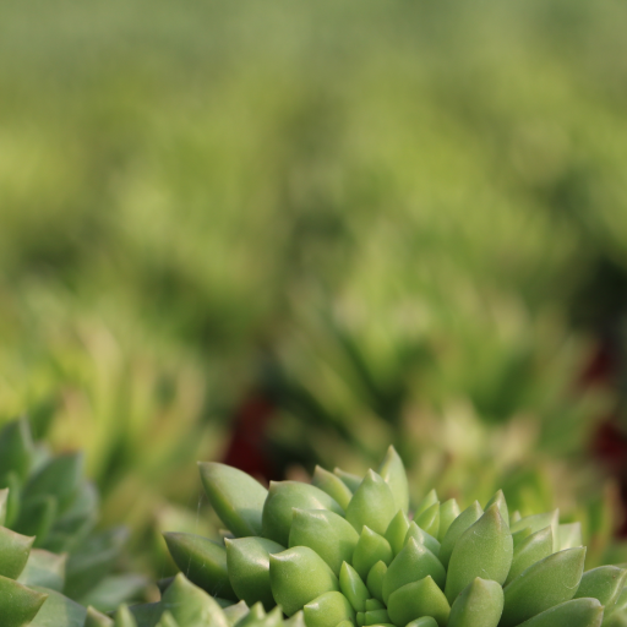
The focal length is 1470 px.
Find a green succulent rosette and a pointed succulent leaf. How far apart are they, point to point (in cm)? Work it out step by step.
Green succulent rosette: at (410, 581), depth ≈ 25.2 cm
Pointed succulent leaf: at (481, 552), depth ≈ 24.9 cm
Gap in the image plane ≈ 1.3 cm
Depth gap = 25.2 - 24.9 = 0.3 cm
Total distance = sqrt(gap in the image plane^2 + depth gap^2) = sqrt(1.3^2 + 0.3^2) = 1.3 cm
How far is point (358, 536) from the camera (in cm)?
26.1
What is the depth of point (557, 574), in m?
0.246
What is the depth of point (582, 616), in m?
0.240
